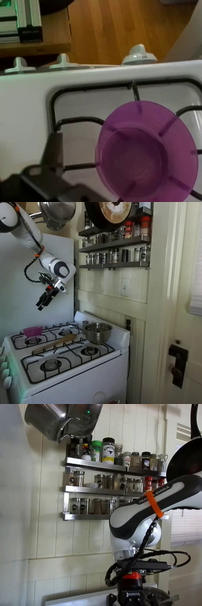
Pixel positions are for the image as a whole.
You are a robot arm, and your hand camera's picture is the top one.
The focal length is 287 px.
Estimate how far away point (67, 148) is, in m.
0.378
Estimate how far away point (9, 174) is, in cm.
35.6
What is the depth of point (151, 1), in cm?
164.9
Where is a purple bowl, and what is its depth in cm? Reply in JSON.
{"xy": [140, 158], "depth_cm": 36.7}
